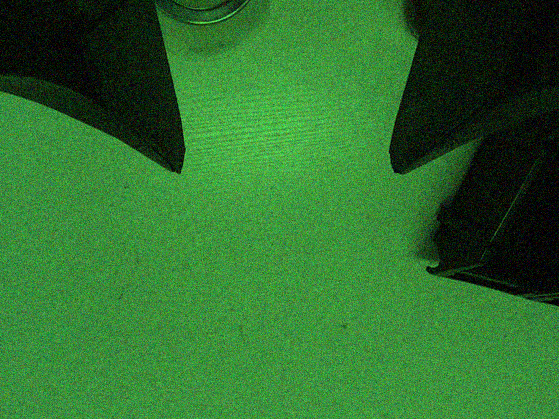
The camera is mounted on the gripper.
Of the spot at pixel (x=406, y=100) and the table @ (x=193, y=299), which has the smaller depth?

the spot at pixel (x=406, y=100)

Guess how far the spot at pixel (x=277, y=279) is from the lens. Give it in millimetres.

389 mm

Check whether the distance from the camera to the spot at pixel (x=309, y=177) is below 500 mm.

yes

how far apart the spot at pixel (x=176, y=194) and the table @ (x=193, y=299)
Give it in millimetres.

111 mm

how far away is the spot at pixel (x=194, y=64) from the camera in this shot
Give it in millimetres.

304 mm

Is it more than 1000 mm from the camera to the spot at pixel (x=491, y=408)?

no

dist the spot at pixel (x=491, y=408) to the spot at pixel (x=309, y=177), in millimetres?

415 mm

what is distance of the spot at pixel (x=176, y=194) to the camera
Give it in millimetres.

341 mm

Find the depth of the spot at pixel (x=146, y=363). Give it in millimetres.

400 mm

